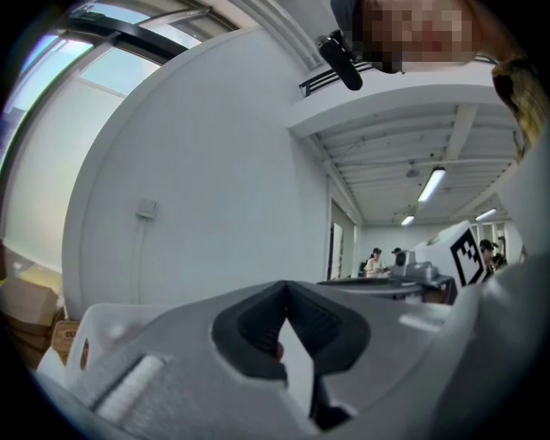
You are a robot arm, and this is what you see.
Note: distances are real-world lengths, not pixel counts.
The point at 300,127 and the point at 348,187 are 212.9 cm apart.
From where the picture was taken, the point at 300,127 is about 120.8 cm away.
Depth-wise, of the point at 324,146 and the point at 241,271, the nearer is the point at 241,271.
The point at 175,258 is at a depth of 52.6 cm.
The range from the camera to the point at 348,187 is 278.8 cm.
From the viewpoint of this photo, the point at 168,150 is 49.0 cm away.
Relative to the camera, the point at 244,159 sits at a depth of 84.6 cm.
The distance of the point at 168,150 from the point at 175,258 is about 54.0 cm.
